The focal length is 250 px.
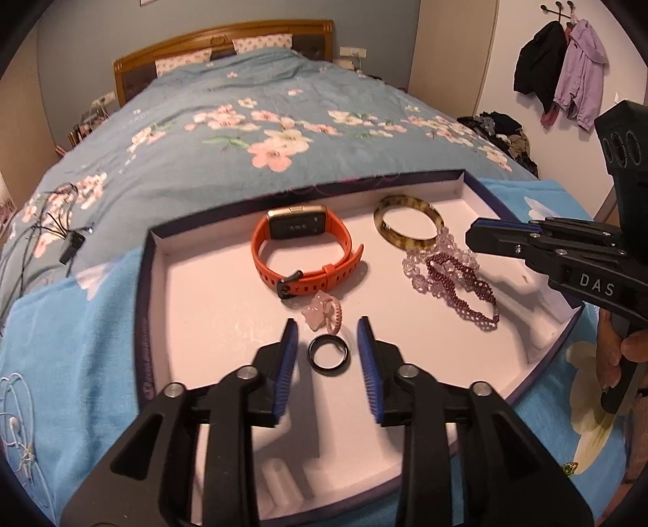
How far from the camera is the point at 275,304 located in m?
0.148

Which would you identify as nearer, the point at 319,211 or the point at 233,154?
the point at 319,211

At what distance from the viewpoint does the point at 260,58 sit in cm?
118.0

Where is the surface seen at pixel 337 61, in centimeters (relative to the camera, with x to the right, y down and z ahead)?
(9.2, -172.5, 163.9)

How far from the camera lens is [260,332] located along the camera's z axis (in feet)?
0.447

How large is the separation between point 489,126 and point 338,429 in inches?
67.80

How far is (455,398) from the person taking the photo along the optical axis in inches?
2.59

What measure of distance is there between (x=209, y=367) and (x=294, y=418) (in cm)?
5.5

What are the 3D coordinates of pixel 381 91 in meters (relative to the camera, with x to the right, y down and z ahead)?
(0.241, -0.746, 0.894)

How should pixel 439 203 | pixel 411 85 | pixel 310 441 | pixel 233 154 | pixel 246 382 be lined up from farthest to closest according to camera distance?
pixel 411 85, pixel 233 154, pixel 439 203, pixel 310 441, pixel 246 382

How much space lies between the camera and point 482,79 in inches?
47.26

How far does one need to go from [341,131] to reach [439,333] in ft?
1.714

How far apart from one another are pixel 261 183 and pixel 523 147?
1635 millimetres

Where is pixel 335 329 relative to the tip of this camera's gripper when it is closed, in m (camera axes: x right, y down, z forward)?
(0.005, 0.003, 0.006)

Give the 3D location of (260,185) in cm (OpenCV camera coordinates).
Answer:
(-9.4, -10.9, 33.6)

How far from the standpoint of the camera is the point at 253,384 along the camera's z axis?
7.4 centimetres

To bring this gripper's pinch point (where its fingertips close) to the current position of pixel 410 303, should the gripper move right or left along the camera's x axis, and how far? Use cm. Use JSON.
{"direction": "right", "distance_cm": 5.4}

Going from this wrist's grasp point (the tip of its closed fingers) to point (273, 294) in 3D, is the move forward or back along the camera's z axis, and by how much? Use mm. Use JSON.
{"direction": "forward", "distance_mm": 22}

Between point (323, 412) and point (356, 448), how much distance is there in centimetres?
2.6

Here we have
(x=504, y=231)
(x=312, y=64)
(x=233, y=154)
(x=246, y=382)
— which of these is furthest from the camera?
(x=312, y=64)

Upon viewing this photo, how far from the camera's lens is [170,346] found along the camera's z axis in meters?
0.124

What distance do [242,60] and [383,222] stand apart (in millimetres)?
1719

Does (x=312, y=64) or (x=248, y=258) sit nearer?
(x=248, y=258)

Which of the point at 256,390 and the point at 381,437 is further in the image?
the point at 381,437

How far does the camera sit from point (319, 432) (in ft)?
0.339

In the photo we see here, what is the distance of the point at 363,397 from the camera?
4.57 inches

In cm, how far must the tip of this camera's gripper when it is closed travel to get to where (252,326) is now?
4.4
